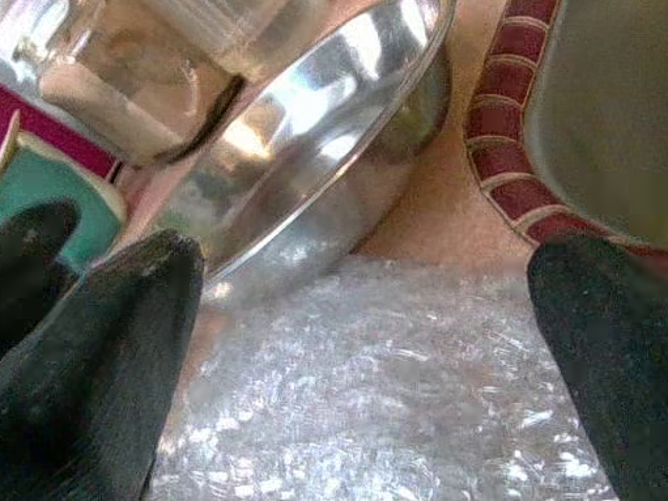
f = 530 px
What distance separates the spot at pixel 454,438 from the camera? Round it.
10cm
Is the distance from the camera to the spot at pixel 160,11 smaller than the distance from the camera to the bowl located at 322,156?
nope
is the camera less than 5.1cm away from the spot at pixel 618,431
nope
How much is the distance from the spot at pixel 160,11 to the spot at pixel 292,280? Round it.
28cm
